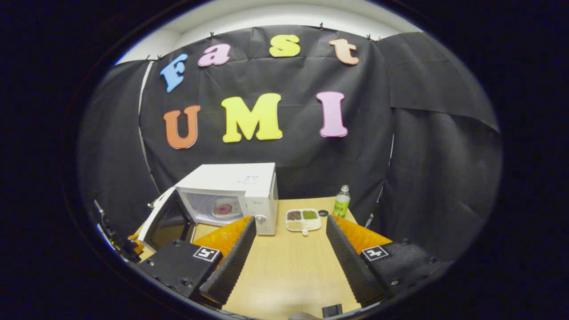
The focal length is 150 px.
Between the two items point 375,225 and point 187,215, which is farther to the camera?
point 375,225

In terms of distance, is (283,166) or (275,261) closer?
(275,261)

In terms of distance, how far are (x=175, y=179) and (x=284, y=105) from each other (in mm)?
997

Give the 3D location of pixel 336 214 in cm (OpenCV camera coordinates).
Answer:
(21.9, 25.1, 55.2)

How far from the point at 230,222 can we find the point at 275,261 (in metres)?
0.279

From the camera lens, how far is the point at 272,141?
82.6 cm

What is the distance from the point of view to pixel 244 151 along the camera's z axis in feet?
2.771

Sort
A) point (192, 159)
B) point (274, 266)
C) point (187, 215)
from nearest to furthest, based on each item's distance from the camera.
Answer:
point (274, 266) → point (187, 215) → point (192, 159)

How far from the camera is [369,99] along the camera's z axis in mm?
689

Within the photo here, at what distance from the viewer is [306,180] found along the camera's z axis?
88.1 cm

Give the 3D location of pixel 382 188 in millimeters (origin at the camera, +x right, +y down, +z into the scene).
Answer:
(729, 215, 888)

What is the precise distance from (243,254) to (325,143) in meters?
0.788

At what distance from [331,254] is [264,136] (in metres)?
0.757

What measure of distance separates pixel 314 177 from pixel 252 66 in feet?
2.951

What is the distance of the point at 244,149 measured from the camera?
840 millimetres

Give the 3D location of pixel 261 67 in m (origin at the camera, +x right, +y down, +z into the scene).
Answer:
(-0.153, -0.668, 0.668)

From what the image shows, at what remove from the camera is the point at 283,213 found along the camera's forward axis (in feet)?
2.236

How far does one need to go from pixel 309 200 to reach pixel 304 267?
454mm

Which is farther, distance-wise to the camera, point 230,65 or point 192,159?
point 192,159

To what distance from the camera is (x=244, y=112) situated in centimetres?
77.3

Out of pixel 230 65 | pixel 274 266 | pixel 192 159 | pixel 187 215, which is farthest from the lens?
pixel 192 159

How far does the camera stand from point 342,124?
2.500 feet

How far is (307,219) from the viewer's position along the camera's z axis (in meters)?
0.603
